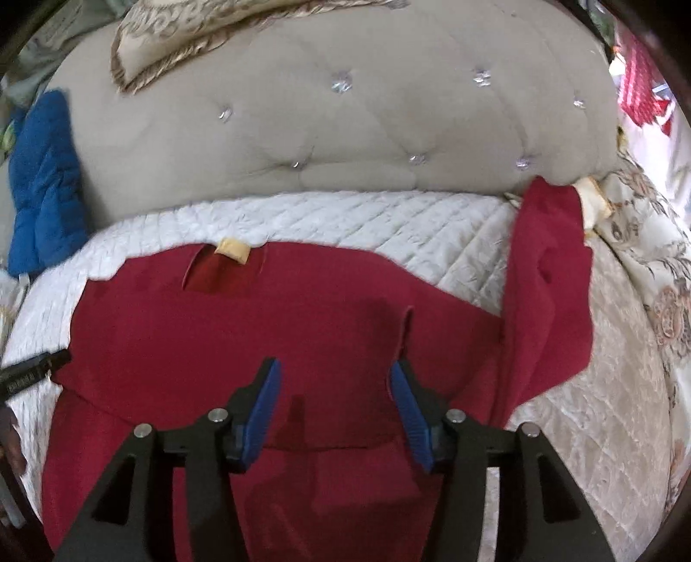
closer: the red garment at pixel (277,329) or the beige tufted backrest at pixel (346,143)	The red garment
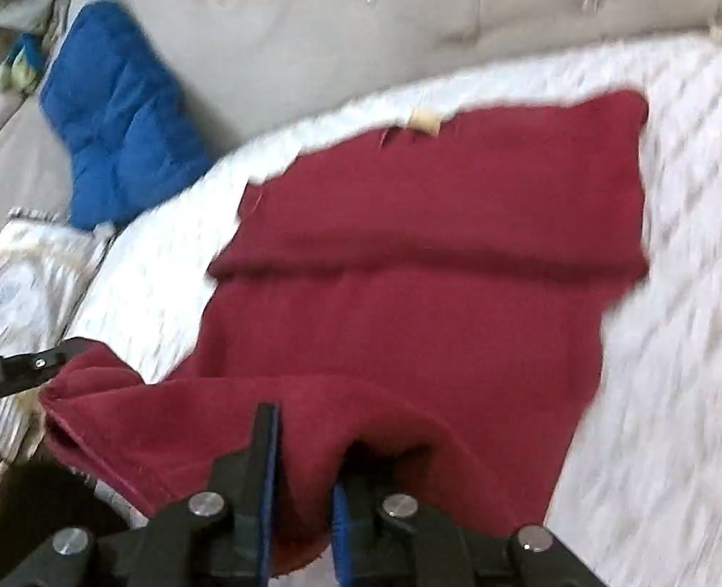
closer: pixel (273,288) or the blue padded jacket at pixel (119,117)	Pixel (273,288)
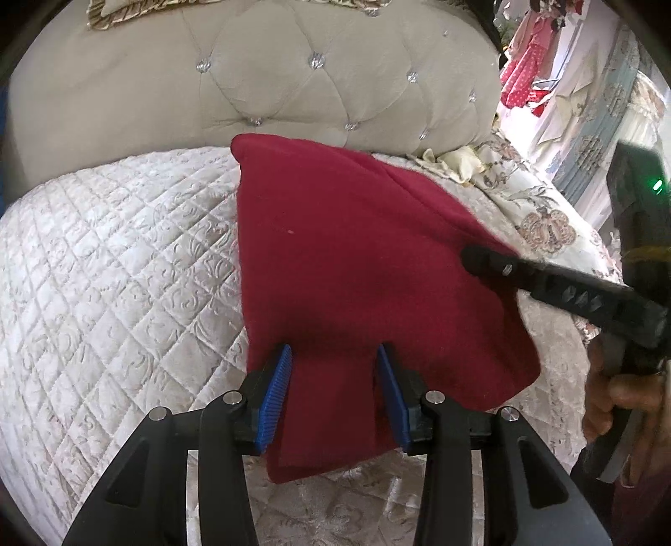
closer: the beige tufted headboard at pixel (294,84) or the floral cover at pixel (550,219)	The beige tufted headboard
